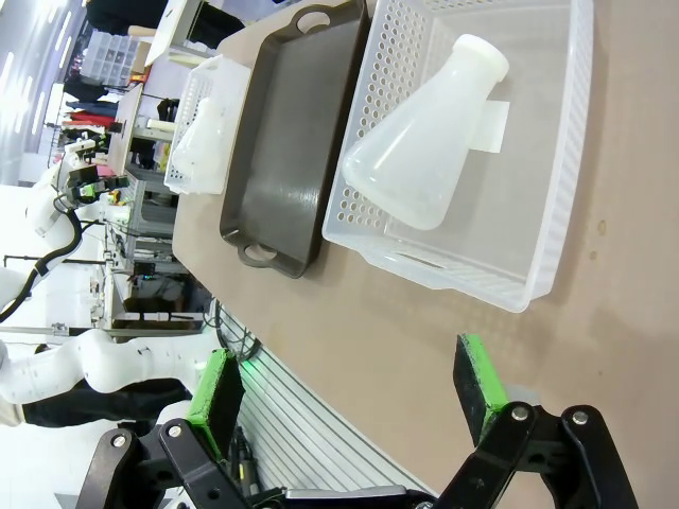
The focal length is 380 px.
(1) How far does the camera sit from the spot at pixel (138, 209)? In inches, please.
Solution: approximately 88.9 inches
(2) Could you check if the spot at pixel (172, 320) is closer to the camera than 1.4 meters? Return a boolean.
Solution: false
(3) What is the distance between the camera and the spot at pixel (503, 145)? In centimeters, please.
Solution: approximately 30.9 centimeters
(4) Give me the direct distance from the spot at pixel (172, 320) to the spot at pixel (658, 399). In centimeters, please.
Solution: approximately 292.5 centimeters
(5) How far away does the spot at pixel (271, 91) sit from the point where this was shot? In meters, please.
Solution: approximately 0.619 meters
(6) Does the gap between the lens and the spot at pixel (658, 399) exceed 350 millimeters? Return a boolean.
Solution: false
